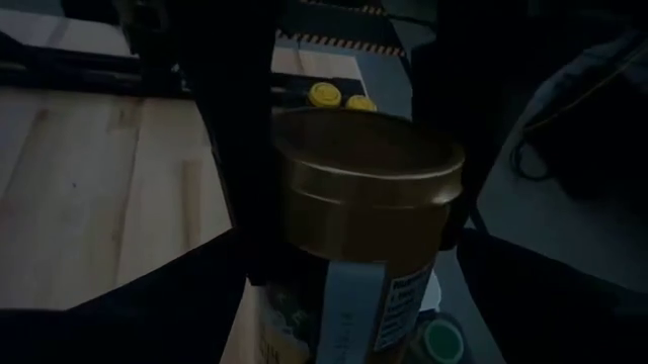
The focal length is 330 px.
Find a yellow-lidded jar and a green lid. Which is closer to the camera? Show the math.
Yellow-lidded jar: pixel (325, 95), depth ≈ 52.2 cm
Green lid: pixel (441, 337), depth ≈ 34.7 cm
Depths: 34.7 < 52.2
Closer to the camera: green lid
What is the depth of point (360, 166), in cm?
7.8
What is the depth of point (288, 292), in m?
0.094
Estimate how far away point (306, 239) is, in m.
0.084
